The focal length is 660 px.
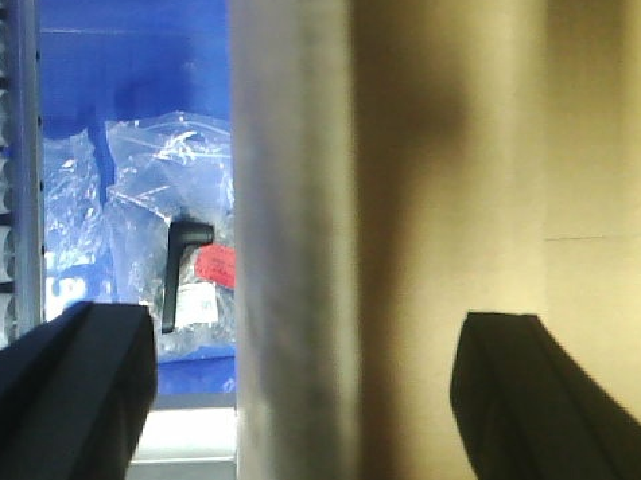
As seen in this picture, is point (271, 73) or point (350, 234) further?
point (350, 234)

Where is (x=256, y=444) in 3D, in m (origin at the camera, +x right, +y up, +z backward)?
(-0.007, -0.023, -0.077)

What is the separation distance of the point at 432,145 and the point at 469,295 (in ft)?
0.243

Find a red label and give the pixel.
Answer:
[218,269]

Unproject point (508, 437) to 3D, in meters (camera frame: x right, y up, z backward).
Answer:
(0.025, -0.026, -0.091)

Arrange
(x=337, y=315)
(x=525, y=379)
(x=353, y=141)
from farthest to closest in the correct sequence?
(x=353, y=141) → (x=525, y=379) → (x=337, y=315)

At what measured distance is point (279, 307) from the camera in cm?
7.0

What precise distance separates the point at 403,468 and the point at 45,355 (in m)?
0.263

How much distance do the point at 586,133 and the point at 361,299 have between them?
0.140 metres

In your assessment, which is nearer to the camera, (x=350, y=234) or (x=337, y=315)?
(x=337, y=315)

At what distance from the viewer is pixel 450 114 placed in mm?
320

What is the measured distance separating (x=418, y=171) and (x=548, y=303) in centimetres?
9.4

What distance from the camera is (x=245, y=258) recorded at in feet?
0.263

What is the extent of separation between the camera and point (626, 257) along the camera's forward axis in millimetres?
343

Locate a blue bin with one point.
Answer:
(124, 28)

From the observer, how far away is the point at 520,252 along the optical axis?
33.2cm

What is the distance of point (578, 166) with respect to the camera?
0.337m

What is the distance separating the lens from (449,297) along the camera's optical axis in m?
0.326

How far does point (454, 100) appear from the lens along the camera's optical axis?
320 millimetres

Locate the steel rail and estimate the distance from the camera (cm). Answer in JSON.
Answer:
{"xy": [291, 188], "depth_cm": 6.6}

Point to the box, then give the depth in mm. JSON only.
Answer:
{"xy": [527, 188], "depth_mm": 331}
